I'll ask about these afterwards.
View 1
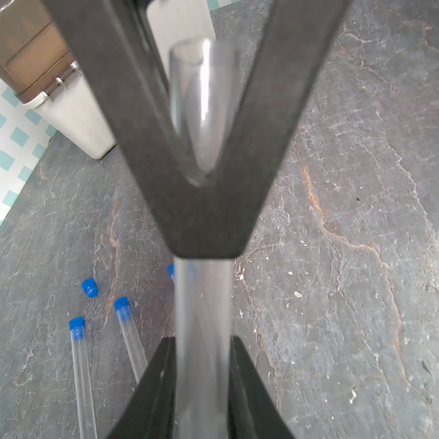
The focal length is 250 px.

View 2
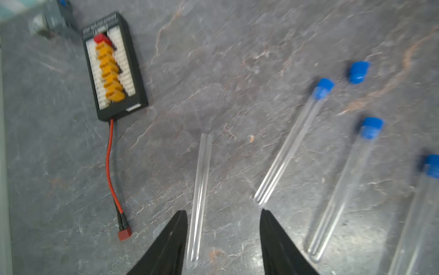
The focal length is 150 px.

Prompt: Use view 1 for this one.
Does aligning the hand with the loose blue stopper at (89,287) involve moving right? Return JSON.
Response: {"value": false}

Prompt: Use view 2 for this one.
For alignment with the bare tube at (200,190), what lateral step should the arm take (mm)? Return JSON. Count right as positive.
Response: {"right_mm": -28}

